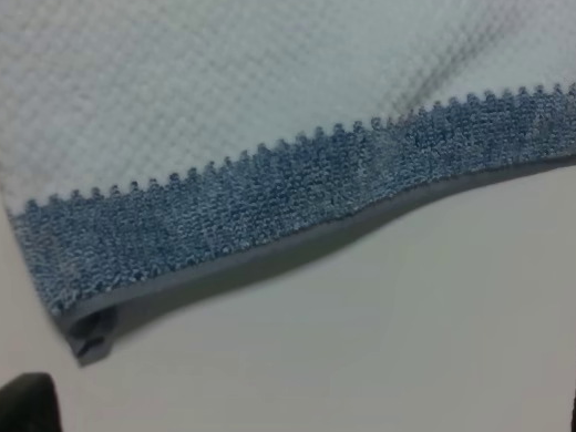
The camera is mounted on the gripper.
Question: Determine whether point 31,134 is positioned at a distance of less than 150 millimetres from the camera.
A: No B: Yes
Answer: A

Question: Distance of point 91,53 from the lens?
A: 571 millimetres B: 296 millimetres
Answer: B

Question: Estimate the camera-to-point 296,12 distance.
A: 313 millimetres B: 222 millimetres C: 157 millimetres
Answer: A

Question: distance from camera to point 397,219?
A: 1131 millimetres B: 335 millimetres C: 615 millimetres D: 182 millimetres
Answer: B

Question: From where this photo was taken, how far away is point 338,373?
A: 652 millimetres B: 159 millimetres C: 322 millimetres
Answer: C

